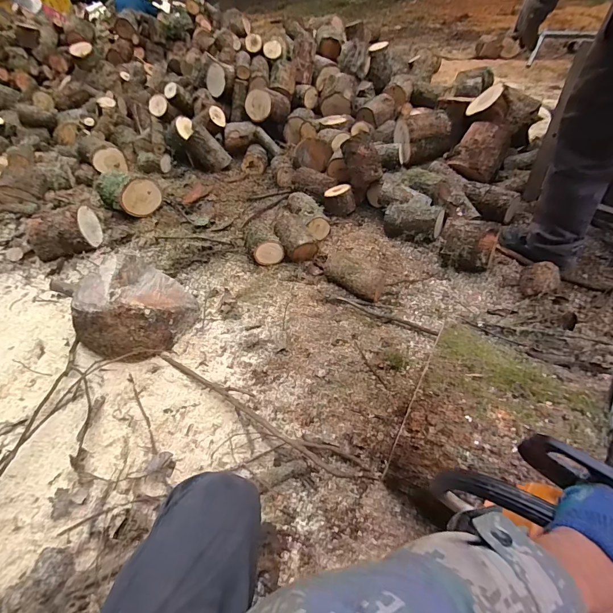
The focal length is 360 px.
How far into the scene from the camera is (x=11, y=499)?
808 millimetres

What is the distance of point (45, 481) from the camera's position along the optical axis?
849 millimetres

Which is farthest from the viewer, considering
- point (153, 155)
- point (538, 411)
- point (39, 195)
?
point (153, 155)

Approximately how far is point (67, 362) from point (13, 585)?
0.617 meters

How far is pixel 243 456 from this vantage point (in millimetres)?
887

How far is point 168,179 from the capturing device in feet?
7.565

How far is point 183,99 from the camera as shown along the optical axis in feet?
8.152

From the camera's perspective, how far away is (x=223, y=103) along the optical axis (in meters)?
2.426

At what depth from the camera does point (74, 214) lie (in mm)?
1580

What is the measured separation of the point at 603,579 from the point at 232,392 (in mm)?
858

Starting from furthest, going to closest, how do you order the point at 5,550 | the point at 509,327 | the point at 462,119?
1. the point at 462,119
2. the point at 509,327
3. the point at 5,550

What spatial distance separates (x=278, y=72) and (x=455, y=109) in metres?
1.278

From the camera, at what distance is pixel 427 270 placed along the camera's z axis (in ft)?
4.499

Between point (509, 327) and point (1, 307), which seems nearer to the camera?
point (509, 327)

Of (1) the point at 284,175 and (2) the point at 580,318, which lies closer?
(2) the point at 580,318

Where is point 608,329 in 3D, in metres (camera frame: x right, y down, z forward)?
(0.925, 0.071, 1.092)

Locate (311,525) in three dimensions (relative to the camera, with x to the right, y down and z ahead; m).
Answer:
(0.012, 0.468, 0.760)

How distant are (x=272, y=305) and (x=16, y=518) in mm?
864

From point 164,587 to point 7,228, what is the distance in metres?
2.183

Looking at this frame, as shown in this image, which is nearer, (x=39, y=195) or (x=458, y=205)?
(x=458, y=205)

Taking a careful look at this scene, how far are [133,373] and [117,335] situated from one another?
0.124 metres

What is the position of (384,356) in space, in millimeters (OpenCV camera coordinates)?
(229, 147, 1043)

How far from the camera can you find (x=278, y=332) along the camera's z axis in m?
1.191
